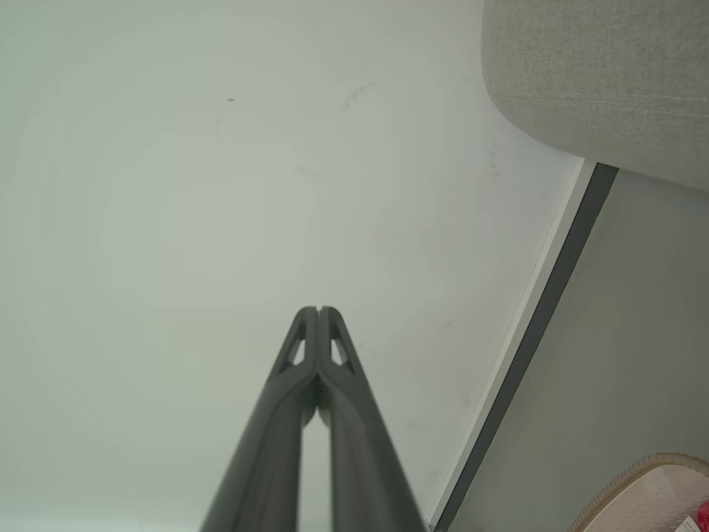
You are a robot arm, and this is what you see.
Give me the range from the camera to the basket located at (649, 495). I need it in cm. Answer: The camera depth at the basket located at (649, 495) is 37.8cm.
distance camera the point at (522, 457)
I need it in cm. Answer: From the viewpoint of this photo, the point at (522, 457) is 74.1cm away.
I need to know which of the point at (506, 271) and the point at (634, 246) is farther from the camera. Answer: Of the point at (506, 271) and the point at (634, 246), the one sitting further away is the point at (506, 271).
